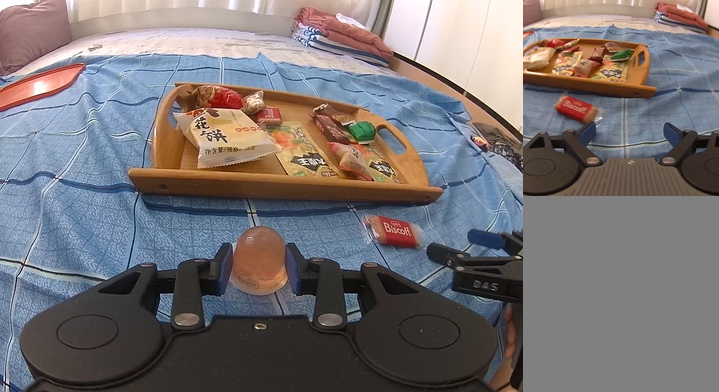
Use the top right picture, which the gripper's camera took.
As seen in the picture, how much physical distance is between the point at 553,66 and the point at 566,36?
321 millimetres

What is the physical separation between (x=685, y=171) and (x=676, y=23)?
136.3 centimetres

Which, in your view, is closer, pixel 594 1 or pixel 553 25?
pixel 553 25

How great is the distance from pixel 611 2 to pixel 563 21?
0.69 meters

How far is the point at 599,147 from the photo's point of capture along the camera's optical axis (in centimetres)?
14.6

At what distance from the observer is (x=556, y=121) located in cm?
17.0

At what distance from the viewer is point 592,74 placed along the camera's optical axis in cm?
25.5

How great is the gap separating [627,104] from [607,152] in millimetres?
85

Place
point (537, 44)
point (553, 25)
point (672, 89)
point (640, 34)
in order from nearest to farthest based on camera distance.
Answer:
1. point (672, 89)
2. point (537, 44)
3. point (640, 34)
4. point (553, 25)

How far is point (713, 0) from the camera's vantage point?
83.2cm

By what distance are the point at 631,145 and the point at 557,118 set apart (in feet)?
0.37

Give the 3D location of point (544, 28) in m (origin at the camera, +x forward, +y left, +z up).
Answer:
(0.637, 0.505, 0.437)

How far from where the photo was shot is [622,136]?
16.2 centimetres

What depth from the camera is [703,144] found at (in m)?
0.07

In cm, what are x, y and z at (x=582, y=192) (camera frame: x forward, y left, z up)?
(3.8, 1.5, -3.6)

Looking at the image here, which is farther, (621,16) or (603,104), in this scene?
(621,16)

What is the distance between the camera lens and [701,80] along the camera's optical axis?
0.866 feet

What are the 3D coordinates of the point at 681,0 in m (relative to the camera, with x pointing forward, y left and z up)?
(1.183, -0.759, 1.257)

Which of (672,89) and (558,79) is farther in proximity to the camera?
(672,89)

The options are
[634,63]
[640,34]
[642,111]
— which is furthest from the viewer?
[640,34]

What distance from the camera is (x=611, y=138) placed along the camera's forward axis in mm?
159

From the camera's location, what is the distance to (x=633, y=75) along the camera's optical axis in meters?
0.26

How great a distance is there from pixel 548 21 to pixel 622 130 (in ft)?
4.56
